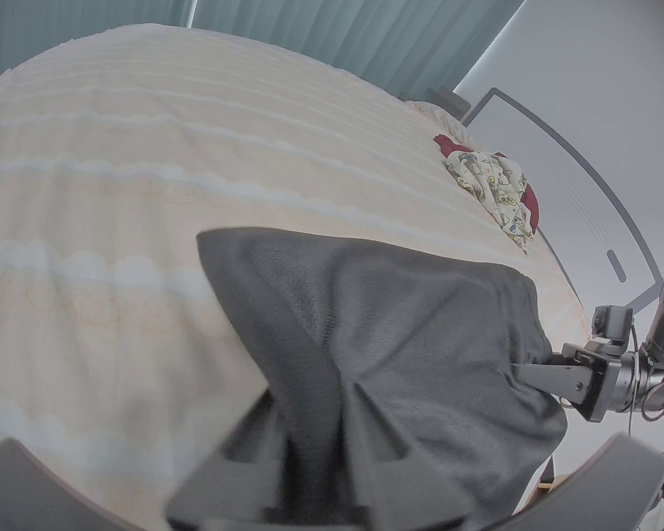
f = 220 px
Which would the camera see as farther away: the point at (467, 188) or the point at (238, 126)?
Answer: The point at (467, 188).
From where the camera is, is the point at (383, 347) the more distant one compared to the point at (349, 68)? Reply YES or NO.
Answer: NO.
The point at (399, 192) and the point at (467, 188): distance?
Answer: 301 mm.
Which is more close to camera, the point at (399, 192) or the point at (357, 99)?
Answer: The point at (399, 192).
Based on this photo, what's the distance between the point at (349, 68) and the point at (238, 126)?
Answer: 1442 mm.
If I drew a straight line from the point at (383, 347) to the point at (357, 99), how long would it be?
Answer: 617 mm.
